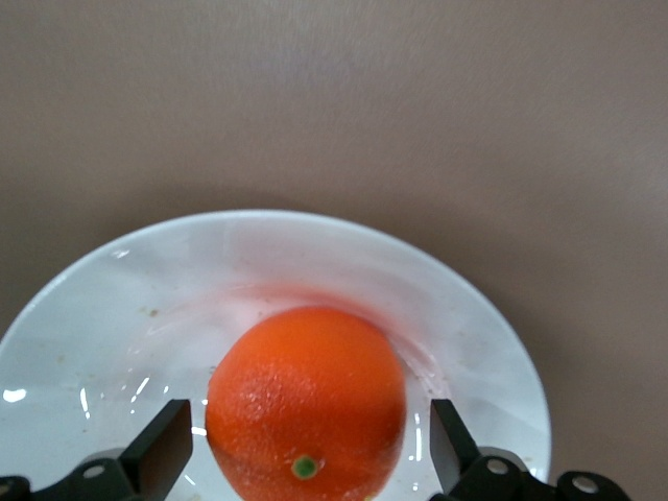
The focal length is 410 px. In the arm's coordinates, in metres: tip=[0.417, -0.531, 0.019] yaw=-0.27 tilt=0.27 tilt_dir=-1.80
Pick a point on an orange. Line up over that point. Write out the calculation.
Orange: pixel (307, 406)
Going straight down, the gripper lands at: (312, 408)
Error right in the image ≈ 0.000 m
Error up in the image ≈ 0.026 m
Image right, in the arm's axes = (cos(yaw), sin(yaw)) = (cos(-0.27), sin(-0.27)) = (0.964, -0.267)
Image up, in the arm's axes = (-sin(yaw), cos(yaw)) = (0.267, 0.964)
Move = error right × image right + error up × image up = 0.000 × (0.964, -0.267) + 0.026 × (0.267, 0.964) = (0.007, 0.025) m
Target = tip + move = (0.417, -0.531) + (0.007, 0.025) = (0.424, -0.506) m
Distance to move = √(0.007² + 0.025²) = 0.026 m
Lined up before the move (within 0.02 m)? 0.026 ≥ 0.02, so no
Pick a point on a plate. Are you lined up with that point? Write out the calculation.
Plate: pixel (128, 333)
Going straight down, the gripper lands at: (312, 408)
Error right in the image ≈ -0.075 m
Error up in the image ≈ 0.029 m
Image right, in the arm's axes = (cos(yaw), sin(yaw)) = (cos(-0.27), sin(-0.27)) = (0.964, -0.267)
Image up, in the arm's axes = (-sin(yaw), cos(yaw)) = (0.267, 0.964)
Move = error right × image right + error up × image up = -0.075 × (0.964, -0.267) + 0.029 × (0.267, 0.964) = (-0.065, 0.048) m
Target = tip + move = (0.417, -0.531) + (-0.065, 0.048) = (0.352, -0.483) m
Distance to move = √((-0.065)² + 0.048²) = 0.081 m
Lined up (within 0.02 m)? 0.081 ≥ 0.02, so no
